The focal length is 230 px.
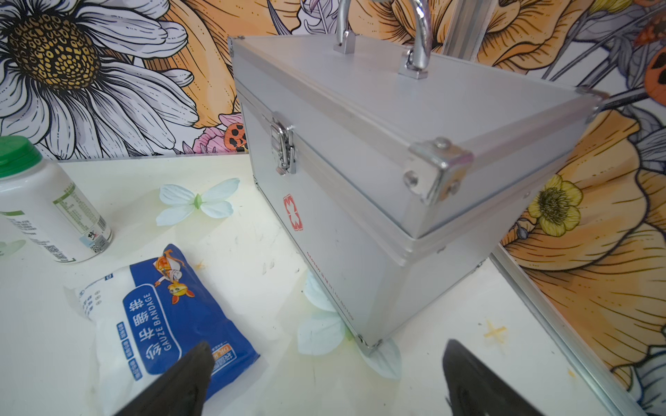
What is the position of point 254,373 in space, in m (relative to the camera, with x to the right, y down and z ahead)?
(-0.055, 0.111, 0.177)

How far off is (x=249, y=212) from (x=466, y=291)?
26.4 centimetres

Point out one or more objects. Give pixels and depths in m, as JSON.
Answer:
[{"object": "blue-and-white gauze packet", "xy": [172, 313], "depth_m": 0.175}]

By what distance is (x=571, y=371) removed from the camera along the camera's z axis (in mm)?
197

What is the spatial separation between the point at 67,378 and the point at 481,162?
29.2cm

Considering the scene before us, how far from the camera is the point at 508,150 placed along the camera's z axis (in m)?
0.096

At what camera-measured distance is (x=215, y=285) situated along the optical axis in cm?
22.8

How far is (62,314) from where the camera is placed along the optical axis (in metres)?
0.202

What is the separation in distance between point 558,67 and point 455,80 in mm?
217

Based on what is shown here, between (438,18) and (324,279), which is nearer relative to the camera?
(324,279)

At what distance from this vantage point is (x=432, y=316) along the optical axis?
21.7cm

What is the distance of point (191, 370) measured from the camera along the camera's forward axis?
0.079 metres

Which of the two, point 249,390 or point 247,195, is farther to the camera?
point 247,195

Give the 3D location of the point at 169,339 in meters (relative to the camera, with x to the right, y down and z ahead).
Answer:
(-0.110, 0.079, 0.162)

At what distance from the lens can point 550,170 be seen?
0.156 m

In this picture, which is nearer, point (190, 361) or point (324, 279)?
point (190, 361)

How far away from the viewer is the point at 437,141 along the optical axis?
0.279 feet

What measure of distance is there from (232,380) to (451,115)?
200 millimetres
